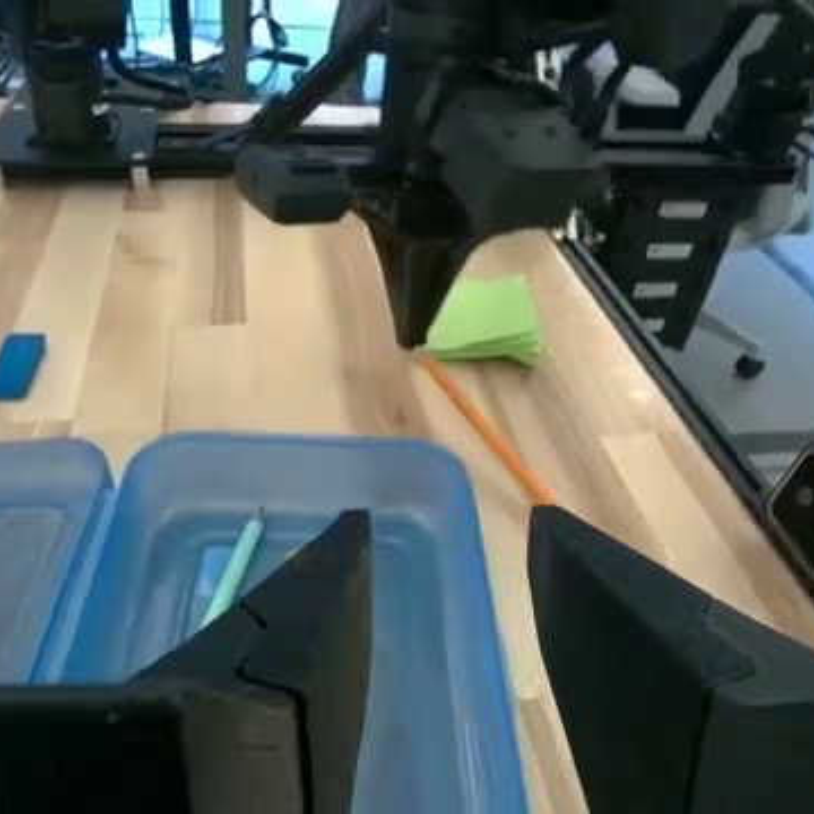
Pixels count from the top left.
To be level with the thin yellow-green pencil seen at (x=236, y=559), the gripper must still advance 166 millimetres.
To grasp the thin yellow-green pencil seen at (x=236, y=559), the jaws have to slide left.
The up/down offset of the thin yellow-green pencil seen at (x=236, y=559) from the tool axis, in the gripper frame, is 104 millimetres down.
